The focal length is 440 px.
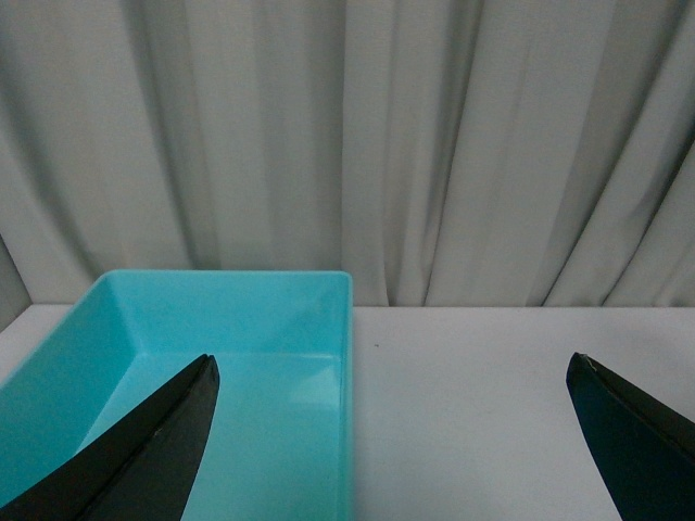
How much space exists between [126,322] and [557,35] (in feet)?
1.591

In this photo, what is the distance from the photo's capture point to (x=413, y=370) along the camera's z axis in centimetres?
45.6

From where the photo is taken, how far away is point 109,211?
1.545 feet

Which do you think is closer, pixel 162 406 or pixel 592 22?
pixel 162 406

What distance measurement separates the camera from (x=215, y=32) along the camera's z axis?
367 millimetres

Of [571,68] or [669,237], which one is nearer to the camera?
[571,68]

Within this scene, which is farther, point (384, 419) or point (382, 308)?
point (382, 308)

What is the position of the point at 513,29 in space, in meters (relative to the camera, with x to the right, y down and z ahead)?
(0.139, -0.199, 0.360)

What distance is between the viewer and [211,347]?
464mm

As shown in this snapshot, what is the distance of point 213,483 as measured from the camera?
0.342 m

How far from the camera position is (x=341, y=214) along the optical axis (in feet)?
1.527

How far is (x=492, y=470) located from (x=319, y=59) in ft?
1.273

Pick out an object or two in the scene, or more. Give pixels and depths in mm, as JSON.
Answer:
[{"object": "teal bin", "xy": [345, 380], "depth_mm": 308}]

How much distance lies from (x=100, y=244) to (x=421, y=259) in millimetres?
376

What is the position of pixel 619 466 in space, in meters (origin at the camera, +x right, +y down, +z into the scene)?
(0.053, 0.039, 0.084)

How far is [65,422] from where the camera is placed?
352mm

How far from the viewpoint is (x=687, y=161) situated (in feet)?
1.419

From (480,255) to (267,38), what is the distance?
317 mm
